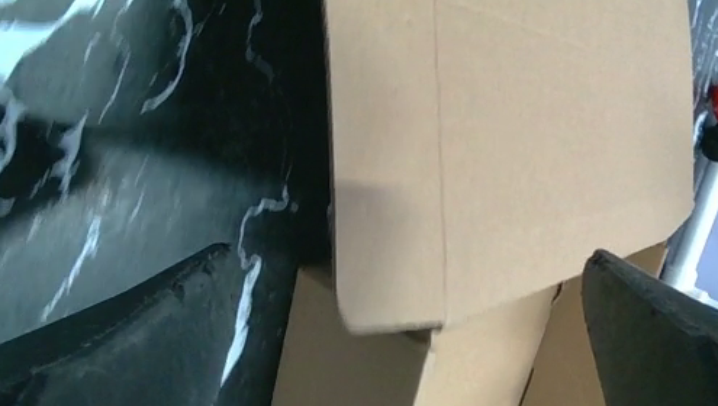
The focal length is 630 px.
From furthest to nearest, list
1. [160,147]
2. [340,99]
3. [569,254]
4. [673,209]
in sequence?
[673,209], [569,254], [160,147], [340,99]

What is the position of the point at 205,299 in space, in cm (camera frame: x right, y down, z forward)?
(-3.0, 1.9, 12.6)

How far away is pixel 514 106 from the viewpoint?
0.22m

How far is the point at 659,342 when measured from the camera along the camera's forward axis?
9.5 cm

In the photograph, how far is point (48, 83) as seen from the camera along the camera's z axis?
144 mm

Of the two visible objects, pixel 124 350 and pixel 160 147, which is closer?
pixel 124 350

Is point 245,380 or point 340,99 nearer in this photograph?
point 340,99

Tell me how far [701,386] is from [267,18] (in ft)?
0.47

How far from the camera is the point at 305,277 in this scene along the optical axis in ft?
0.73

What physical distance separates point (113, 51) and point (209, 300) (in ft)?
0.22

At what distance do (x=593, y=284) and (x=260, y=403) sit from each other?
0.15 m

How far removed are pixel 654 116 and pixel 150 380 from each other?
0.33m

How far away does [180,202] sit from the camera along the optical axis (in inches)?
7.12

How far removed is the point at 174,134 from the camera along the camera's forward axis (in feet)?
0.56

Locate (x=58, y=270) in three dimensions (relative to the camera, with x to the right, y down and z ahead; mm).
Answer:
(-74, 16, 162)

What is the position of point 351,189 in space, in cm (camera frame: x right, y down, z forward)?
(-0.1, -0.3, 14.7)

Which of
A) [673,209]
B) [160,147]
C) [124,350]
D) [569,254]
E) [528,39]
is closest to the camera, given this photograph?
[124,350]

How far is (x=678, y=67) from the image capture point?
388 mm

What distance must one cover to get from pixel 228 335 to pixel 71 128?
0.06 metres

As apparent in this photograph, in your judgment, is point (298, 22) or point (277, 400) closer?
point (298, 22)

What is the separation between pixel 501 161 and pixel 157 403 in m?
0.14

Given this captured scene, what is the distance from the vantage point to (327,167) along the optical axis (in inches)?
8.62

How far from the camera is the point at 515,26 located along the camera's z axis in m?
0.22
